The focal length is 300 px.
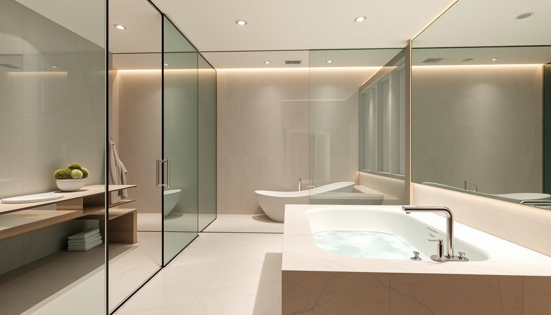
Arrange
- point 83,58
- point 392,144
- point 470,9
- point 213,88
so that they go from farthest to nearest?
1. point 213,88
2. point 392,144
3. point 470,9
4. point 83,58

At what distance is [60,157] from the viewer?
1.56 meters

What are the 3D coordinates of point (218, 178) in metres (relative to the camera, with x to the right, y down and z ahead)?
(-1.07, 0.40, 5.52)

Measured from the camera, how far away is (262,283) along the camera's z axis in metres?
2.71

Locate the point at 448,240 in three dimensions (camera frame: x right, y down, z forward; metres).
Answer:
(1.04, 0.50, 1.77)

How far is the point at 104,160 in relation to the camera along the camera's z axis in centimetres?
198

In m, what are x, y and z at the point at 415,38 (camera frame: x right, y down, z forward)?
(1.70, -1.44, 3.58)

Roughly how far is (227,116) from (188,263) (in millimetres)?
2971

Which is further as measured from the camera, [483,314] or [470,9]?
[470,9]

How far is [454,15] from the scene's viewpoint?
269cm

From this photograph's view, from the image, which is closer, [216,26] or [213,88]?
[216,26]

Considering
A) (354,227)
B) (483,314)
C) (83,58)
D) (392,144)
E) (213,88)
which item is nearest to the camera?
(483,314)

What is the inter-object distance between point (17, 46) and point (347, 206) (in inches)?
120

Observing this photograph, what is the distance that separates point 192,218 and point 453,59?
3.53m

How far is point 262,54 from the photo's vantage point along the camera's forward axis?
4500 millimetres

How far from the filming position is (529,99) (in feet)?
6.02

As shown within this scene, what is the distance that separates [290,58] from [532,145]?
3.53 meters

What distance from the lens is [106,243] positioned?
2.01m

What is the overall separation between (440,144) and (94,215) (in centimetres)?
299

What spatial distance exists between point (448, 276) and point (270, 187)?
4182mm

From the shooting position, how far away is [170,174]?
10.7 feet

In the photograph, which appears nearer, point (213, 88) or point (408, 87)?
point (408, 87)

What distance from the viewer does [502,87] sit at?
208 cm
